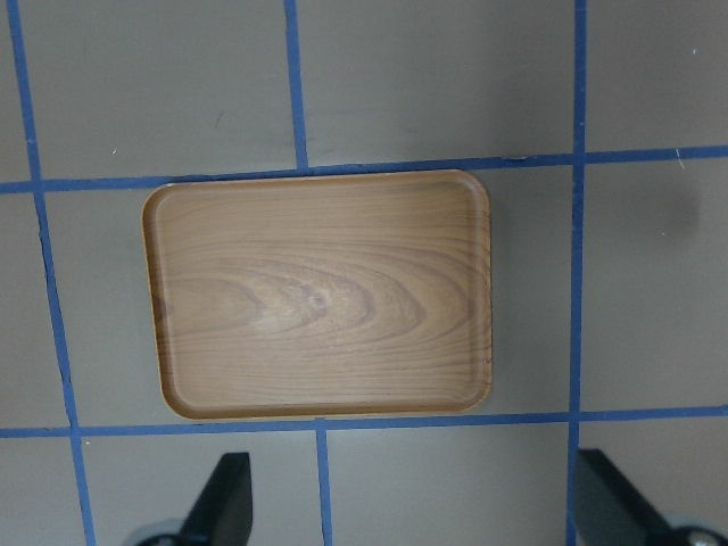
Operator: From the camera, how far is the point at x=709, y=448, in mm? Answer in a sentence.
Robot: Measured from the camera, the point at x=709, y=448 is 503 mm away.
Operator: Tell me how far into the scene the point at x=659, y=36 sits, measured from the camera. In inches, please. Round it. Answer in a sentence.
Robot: Measured from the camera, the point at x=659, y=36 is 17 in away.
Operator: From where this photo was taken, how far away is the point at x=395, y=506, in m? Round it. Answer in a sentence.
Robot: The point at x=395, y=506 has a depth from the camera of 0.52 m.
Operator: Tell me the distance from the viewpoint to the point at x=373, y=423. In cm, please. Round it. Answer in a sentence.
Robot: The estimated depth of the point at x=373, y=423 from the camera is 51 cm.
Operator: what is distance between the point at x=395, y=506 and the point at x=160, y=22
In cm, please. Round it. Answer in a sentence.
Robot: The distance of the point at x=395, y=506 from the point at x=160, y=22 is about 50 cm.
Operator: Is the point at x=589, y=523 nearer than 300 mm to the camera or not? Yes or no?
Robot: yes
